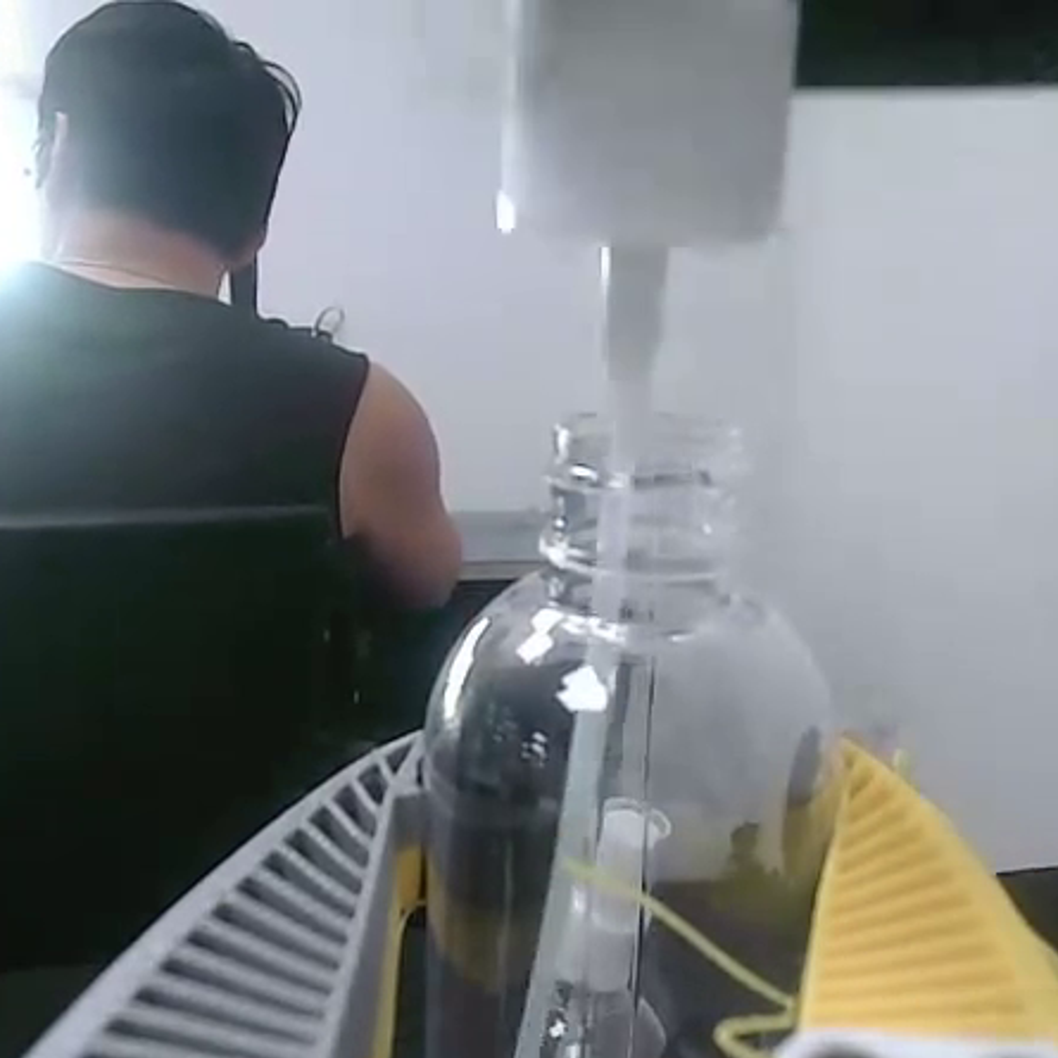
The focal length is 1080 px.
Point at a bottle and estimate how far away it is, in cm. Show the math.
Location: (676, 707)
Edge pixels: (424, 779), (828, 776)
Size in pixels = sqrt((828 - 424)^2 + (779 - 776)^2) = 404 px
Physical size ≈ 4.3 cm
Distance from the camera = focal length * physical size / size in pixels = 1080 * 4.3 / 404 = 11.5 cm
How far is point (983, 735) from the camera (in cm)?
122.0
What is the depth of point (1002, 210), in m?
1.130
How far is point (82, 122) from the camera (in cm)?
75.0
